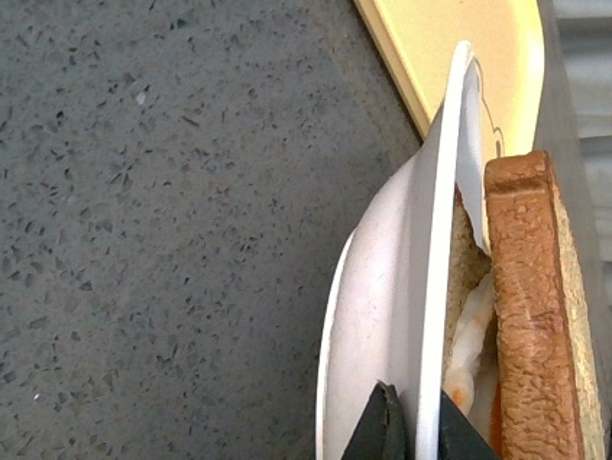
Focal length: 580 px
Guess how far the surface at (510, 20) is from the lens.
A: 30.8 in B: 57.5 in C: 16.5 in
C
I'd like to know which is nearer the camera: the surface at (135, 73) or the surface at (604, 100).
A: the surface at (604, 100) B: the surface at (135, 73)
B
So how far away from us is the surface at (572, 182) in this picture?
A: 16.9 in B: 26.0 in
B
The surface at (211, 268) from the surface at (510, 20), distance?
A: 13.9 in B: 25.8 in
A
